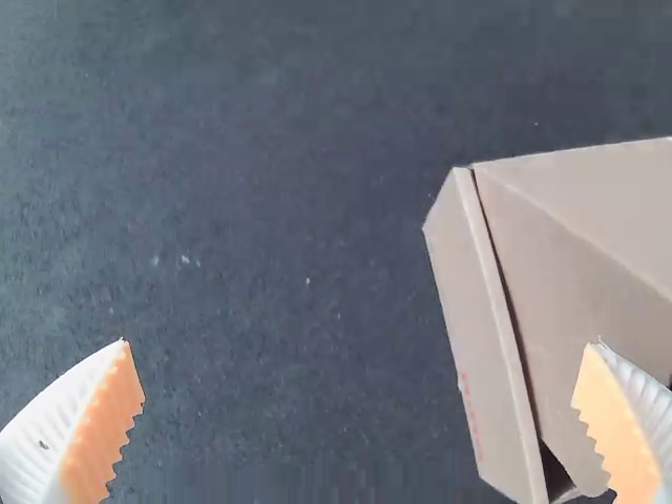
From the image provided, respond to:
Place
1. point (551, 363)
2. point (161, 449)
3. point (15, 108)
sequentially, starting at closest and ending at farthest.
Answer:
point (551, 363)
point (161, 449)
point (15, 108)

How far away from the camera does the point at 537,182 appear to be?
0.191 m

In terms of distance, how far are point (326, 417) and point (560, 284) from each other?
14.5cm

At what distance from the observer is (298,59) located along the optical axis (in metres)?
0.310

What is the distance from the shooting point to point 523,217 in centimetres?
18.5

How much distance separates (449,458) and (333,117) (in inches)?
7.40

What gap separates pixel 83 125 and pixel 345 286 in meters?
0.183

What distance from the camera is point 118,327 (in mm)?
277

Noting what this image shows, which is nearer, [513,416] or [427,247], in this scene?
[513,416]

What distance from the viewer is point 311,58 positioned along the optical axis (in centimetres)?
31.0

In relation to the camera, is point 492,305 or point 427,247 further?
point 427,247

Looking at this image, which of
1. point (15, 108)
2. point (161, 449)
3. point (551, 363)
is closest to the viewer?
point (551, 363)

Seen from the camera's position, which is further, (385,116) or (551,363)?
(385,116)

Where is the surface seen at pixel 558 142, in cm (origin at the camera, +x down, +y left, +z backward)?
(-6.9, -11.2, -30.9)

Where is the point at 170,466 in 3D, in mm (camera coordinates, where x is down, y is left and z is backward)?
(104, 97, -263)

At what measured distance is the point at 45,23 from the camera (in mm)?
311

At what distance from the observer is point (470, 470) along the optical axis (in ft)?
0.888

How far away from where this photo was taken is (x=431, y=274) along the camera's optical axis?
0.290 m

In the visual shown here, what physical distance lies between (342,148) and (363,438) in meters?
0.149

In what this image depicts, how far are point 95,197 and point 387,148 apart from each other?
0.539ft

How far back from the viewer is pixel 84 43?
0.308 metres

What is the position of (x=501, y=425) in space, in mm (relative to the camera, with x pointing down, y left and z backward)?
(65, -55, -217)

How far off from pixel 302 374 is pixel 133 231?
0.383 feet
